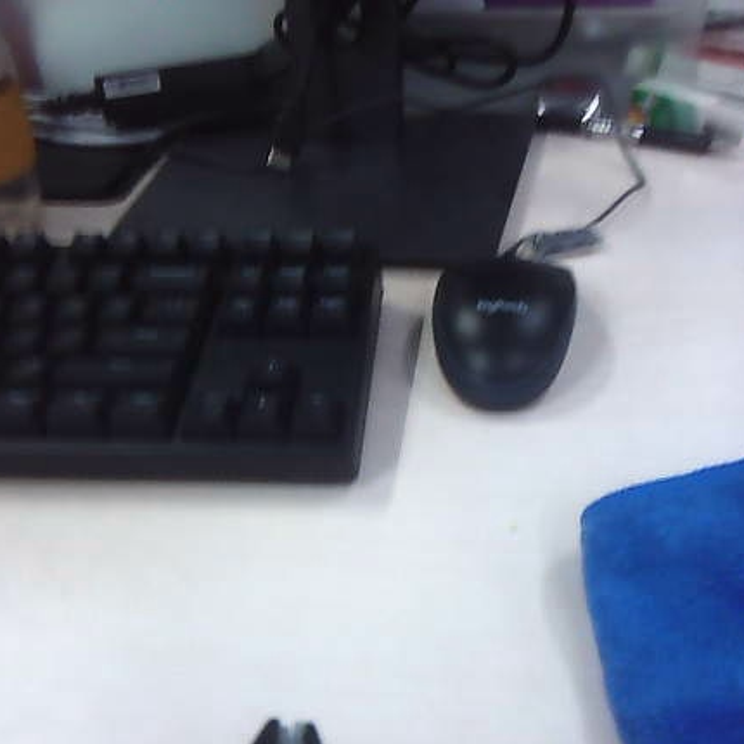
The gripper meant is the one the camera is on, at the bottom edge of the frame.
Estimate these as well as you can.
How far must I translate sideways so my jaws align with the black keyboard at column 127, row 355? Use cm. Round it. 9 left
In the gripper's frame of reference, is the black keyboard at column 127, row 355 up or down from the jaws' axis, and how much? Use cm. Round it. 5 down
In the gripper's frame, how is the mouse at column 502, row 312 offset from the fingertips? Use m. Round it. 0.06 right, then 0.04 down, then 0.24 forward
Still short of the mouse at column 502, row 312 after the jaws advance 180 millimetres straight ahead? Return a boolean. True
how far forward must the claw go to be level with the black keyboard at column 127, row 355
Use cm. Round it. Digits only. 22
